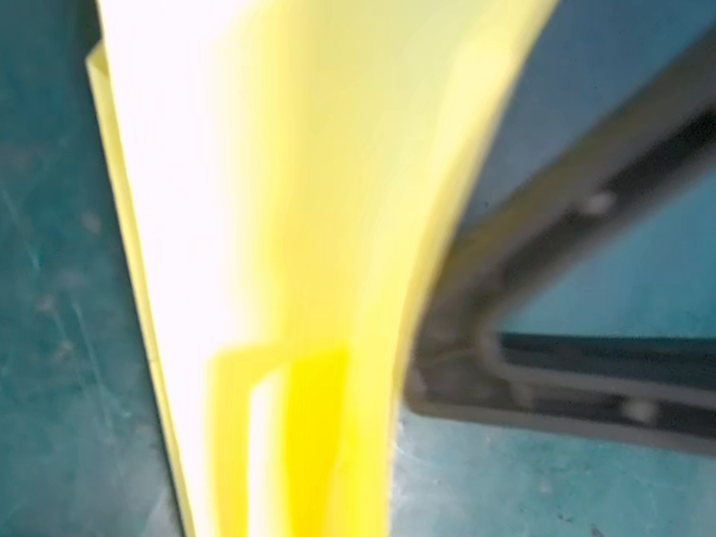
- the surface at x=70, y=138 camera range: 8.2 centimetres.
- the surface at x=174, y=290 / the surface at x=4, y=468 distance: 3.6 centimetres.
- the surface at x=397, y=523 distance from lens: 10.5 centimetres.
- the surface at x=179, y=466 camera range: 8.0 centimetres.
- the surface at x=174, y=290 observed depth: 8.2 centimetres.
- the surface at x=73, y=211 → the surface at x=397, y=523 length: 8.3 centimetres.
